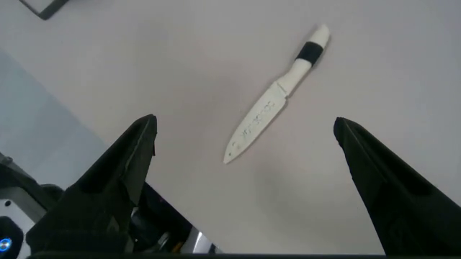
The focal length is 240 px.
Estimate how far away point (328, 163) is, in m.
0.293
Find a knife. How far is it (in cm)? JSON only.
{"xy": [269, 104], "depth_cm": 30.8}
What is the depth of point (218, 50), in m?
0.332
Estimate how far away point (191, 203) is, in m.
0.290
